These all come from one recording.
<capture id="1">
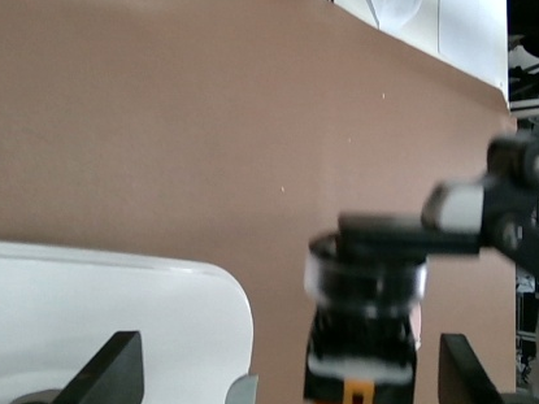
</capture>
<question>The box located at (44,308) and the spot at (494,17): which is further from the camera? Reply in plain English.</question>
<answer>Between the box located at (44,308) and the spot at (494,17), the more distant from the lens is the spot at (494,17).</answer>
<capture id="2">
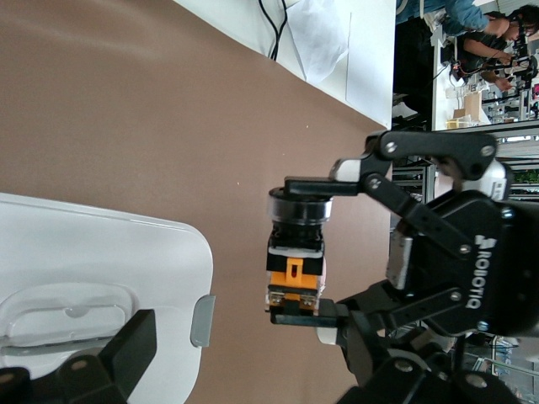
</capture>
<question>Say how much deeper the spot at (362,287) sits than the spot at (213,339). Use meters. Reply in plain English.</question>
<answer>How much farther the spot at (362,287) is than the spot at (213,339) from the camera: 0.489 m.</answer>
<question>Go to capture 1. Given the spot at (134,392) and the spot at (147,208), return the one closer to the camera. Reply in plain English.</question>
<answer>Comparing the spot at (134,392) and the spot at (147,208), the smaller distance from the camera belongs to the spot at (134,392).</answer>
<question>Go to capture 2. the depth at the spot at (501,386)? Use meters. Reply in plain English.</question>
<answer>The estimated depth of the spot at (501,386) from the camera is 0.093 m.</answer>
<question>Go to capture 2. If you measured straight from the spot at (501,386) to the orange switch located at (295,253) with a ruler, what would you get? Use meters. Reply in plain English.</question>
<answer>The direct distance between the spot at (501,386) and the orange switch located at (295,253) works out to 0.103 m.</answer>
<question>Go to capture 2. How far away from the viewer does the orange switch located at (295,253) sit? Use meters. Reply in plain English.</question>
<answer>The depth at the orange switch located at (295,253) is 0.178 m.</answer>
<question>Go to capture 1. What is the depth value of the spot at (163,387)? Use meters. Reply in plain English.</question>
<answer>The depth of the spot at (163,387) is 0.373 m.</answer>
